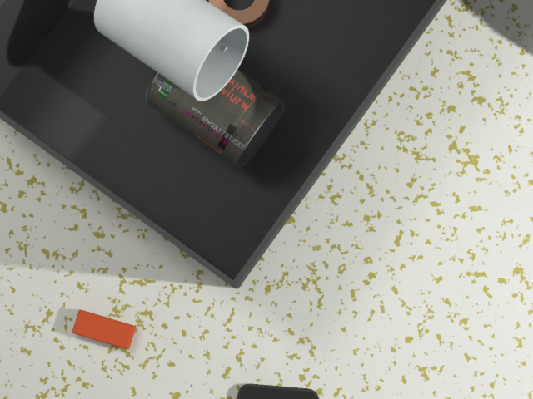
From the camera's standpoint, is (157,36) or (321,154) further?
(321,154)

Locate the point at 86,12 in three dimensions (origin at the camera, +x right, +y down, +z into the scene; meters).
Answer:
(-0.176, -0.183, 0.811)

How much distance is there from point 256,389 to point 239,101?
0.871 feet

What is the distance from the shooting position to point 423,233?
31.24 inches

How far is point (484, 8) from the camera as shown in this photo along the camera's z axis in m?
0.818

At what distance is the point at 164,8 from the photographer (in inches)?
26.15

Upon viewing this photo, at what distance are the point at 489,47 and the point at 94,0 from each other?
389mm

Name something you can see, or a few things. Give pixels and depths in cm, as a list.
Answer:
- block (104,329): 76.9 cm

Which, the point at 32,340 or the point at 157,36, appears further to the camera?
the point at 32,340

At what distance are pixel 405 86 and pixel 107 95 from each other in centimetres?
28.8

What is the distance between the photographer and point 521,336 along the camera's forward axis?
78.4 centimetres

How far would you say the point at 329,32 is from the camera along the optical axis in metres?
0.811

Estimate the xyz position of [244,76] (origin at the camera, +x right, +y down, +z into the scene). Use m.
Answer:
(-0.020, -0.112, 0.749)

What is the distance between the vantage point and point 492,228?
79.5 centimetres

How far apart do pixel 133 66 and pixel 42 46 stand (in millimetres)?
91

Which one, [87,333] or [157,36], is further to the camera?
[87,333]

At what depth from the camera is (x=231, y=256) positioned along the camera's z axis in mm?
787

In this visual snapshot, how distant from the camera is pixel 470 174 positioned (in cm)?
80.0
